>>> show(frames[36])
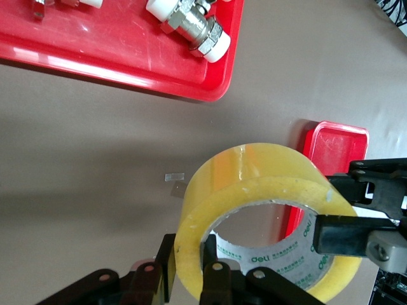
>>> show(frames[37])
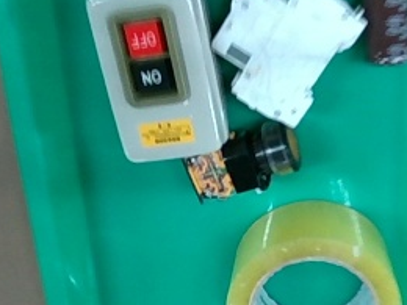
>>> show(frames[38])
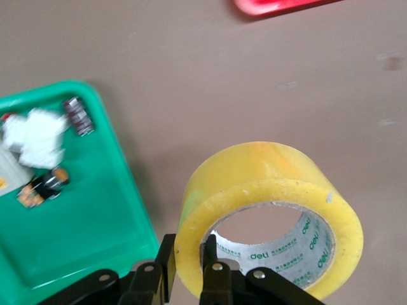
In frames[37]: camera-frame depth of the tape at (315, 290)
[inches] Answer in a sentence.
The tape at (315, 290) appears at a camera distance of 16.9 in.
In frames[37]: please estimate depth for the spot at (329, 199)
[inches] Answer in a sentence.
The camera sees the spot at (329, 199) at a depth of 15.8 in.
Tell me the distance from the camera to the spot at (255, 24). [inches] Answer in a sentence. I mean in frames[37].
Relative to the camera, the spot at (255, 24) sits at a depth of 12.9 in.
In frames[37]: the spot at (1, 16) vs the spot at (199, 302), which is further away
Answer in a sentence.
Seen from the camera, of the spot at (1, 16) and the spot at (199, 302) the further one is the spot at (199, 302).
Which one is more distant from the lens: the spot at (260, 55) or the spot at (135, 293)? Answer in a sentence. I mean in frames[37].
When the spot at (260, 55) and the spot at (135, 293) are compared by camera distance, the farther is the spot at (135, 293).
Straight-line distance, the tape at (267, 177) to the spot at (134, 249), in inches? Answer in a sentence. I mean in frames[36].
Measured in 3D, the distance from the tape at (267, 177) to the spot at (134, 249) is 11.7 in.
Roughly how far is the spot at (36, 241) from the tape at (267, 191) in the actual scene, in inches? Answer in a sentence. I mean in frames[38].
Going straight from the spot at (36, 241) to the tape at (267, 191) covers 17.5 in.
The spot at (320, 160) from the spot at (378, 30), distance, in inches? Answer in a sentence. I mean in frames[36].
The distance separating the spot at (320, 160) and the spot at (378, 30) is roughly 14.3 in.
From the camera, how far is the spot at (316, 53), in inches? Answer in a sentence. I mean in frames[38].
From where the picture was taken, the spot at (316, 53) is about 17.0 in away.
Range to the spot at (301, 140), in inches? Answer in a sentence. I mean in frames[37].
Along the camera's viewing axis, the spot at (301, 140) is 15.2 in out.
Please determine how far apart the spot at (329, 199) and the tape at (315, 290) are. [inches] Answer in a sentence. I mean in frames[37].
The vector from the spot at (329, 199) to the tape at (315, 290) has a length of 2.9 in.
